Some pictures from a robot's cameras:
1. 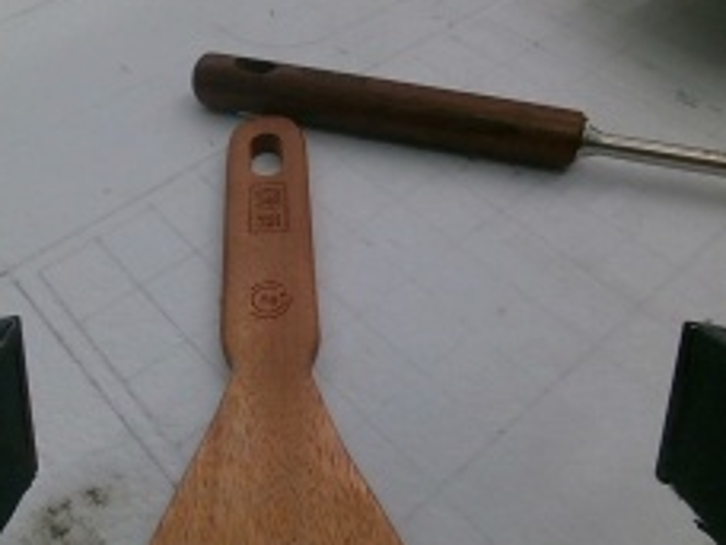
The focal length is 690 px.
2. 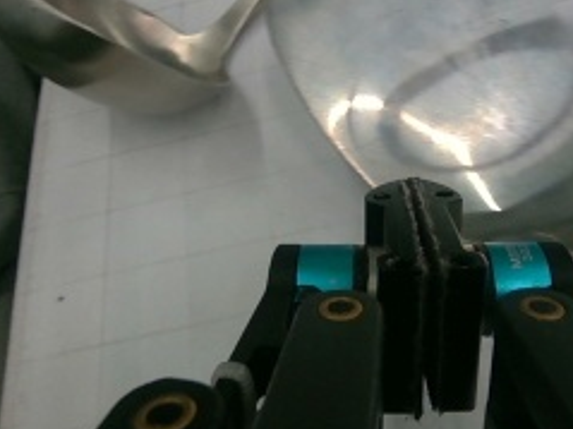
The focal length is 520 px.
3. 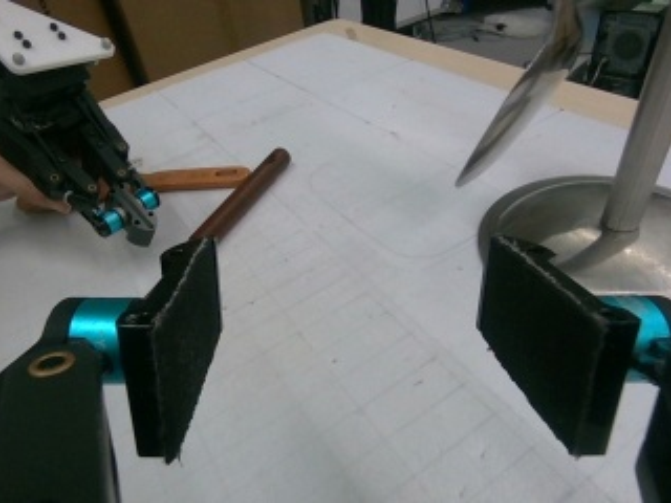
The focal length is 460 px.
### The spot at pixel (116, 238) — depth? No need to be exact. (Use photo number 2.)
It's roughly 15 cm from the lens.

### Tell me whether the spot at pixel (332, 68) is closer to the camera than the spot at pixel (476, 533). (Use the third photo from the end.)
No.

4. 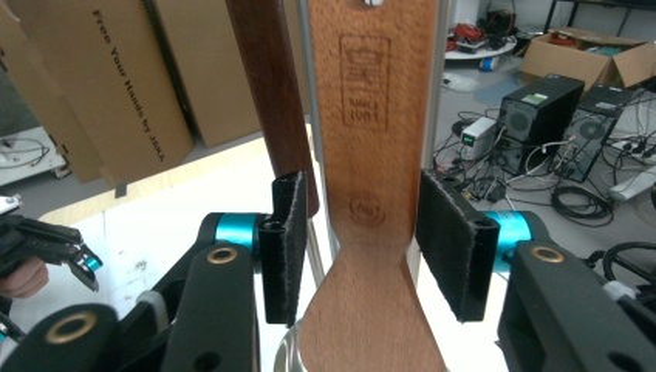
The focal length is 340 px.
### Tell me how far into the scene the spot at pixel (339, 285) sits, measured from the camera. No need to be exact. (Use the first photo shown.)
Looks like 19 cm.

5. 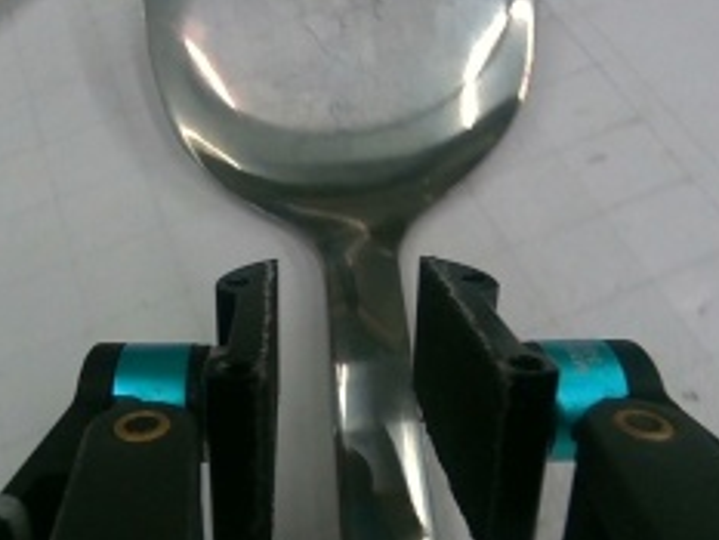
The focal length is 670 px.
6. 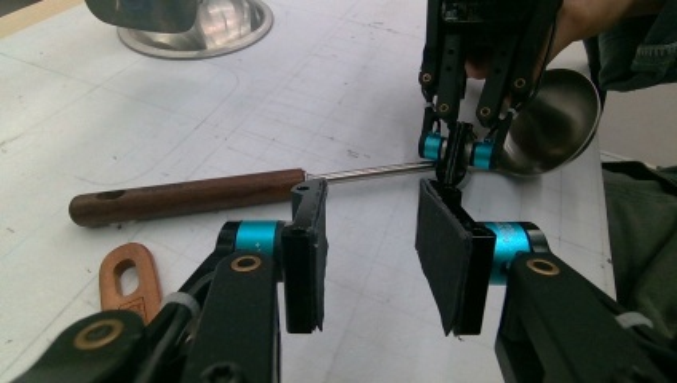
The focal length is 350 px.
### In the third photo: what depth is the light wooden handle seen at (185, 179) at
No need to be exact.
Depth: 38 cm.

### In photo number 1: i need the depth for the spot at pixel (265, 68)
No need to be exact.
23 cm, roughly.

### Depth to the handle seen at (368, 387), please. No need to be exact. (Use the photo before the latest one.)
Roughly 12 cm from the viewpoint.

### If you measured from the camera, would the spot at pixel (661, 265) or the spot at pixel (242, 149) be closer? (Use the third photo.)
The closer one is the spot at pixel (661, 265).

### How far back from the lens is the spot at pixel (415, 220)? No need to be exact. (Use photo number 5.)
Maybe 16 cm.

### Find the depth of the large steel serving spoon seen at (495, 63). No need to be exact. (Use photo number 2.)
The camera is 14 cm from the large steel serving spoon seen at (495, 63).

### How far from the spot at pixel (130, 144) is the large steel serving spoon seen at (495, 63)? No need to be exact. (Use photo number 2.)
Somewhere around 11 cm.

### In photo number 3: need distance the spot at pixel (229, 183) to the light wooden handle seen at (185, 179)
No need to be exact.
The distance is about 4 cm.

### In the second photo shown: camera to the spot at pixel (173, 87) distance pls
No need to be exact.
Close to 13 cm.

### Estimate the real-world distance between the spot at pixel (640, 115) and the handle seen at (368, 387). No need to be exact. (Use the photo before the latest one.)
Around 10 cm, point to point.

